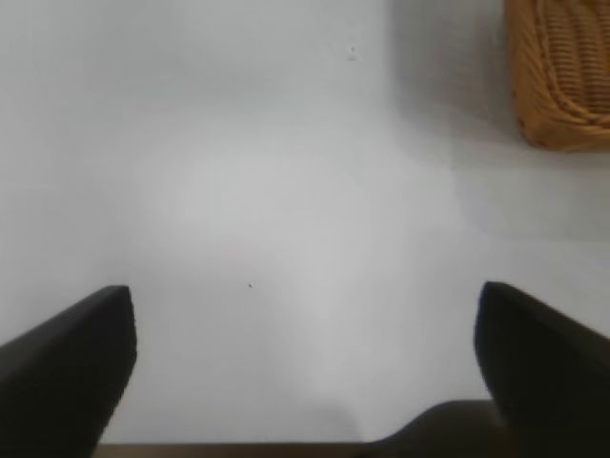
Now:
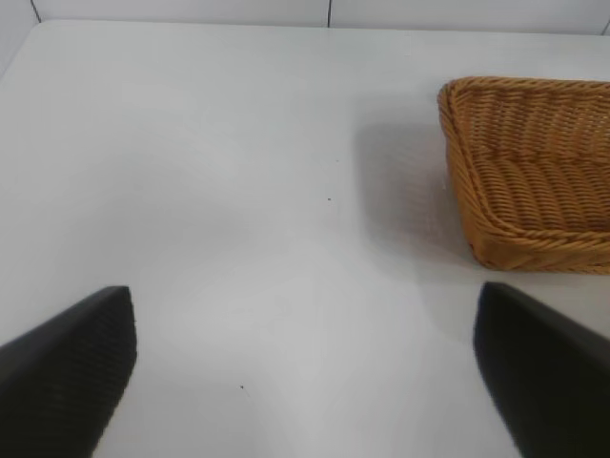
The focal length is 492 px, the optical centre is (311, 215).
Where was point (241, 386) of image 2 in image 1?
[249, 280]
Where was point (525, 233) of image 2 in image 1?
[599, 119]
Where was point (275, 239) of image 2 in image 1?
[287, 108]
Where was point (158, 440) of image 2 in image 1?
[164, 333]
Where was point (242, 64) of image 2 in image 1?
out of view
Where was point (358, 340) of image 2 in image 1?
[379, 231]
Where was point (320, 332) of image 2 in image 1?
[337, 222]
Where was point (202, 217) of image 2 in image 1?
[200, 78]
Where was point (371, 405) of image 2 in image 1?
[389, 303]
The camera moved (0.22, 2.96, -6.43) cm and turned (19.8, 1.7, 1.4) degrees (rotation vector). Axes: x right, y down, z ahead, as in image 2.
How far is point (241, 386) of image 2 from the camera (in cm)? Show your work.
Match in image 1: (249, 280)
Lens distortion: small
Corrected for the turn = (249, 280) rotated by (-19.8, -1.7, -1.4) degrees = (230, 472)
Shift in y = 472 - 386 = 86 px
Pixels from centre = 472 - 215 = 257 px
Depth = (focal length * move down - pixels from centre * move ahead) / shift = (492 * 2.96 - 257 * (-6.43)) / 86 = (1456.32 - (-1652.51)) / 86 = 3108.83 / 86 = 36.1 cm
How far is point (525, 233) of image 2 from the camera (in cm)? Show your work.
Match in image 1: (599, 119)
Lens distortion: small
Corrected for the turn = (599, 119) rotated by (-19.8, -1.7, -1.4) degrees = (577, 284)
Shift in x = 577 - 525 = 52 px
Pixels from centre = 577 - 311 = 266 px
Depth = (focal length * move right - pixels from centre * move ahead) / shift = (492 * 0.22 - 266 * (-6.43)) / 52 = (108.24 - (-1710.38)) / 52 = 1818.62 / 52 = 35.0 cm
